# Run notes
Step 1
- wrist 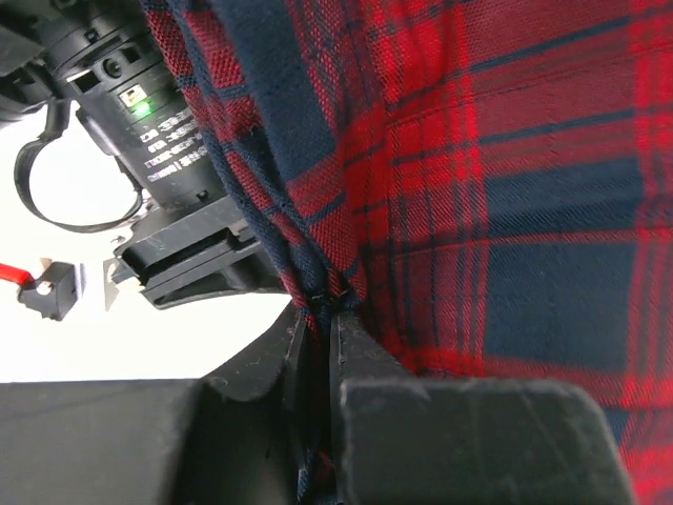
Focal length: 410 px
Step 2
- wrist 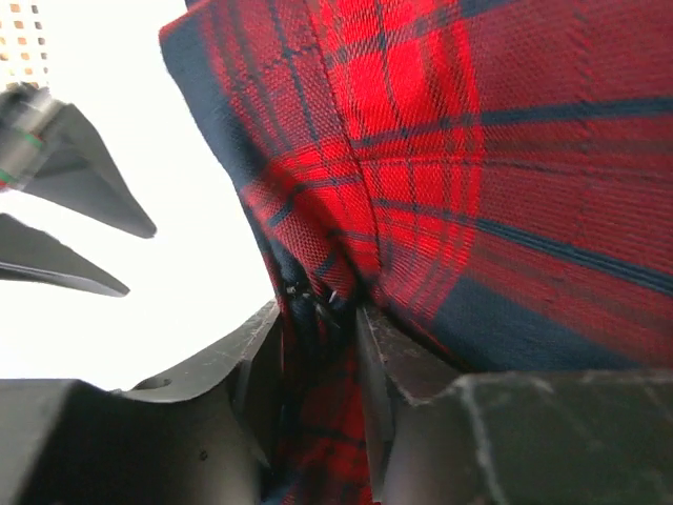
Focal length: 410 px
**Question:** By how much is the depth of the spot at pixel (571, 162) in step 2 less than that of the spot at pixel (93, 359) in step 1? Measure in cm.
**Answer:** 26.9

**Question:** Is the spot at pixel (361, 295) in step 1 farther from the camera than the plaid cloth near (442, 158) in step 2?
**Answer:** yes

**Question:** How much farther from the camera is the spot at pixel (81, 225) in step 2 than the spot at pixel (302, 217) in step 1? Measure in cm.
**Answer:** 33.8

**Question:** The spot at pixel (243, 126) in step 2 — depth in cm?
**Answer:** 11.7

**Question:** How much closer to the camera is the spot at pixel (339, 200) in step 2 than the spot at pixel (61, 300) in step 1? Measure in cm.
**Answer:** 8.4

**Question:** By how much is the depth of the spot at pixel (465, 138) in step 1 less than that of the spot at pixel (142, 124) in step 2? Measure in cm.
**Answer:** 14.9

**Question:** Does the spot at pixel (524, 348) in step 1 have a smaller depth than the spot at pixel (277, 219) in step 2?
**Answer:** no

